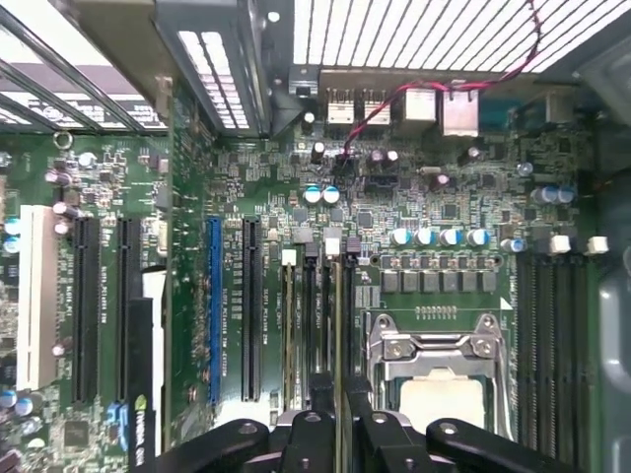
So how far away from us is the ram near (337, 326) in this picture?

199 millimeters.

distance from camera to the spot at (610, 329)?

That's 208 millimeters.

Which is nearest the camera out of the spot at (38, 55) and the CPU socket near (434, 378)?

That would be the spot at (38, 55).

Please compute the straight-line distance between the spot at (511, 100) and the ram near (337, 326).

144 millimeters or so.

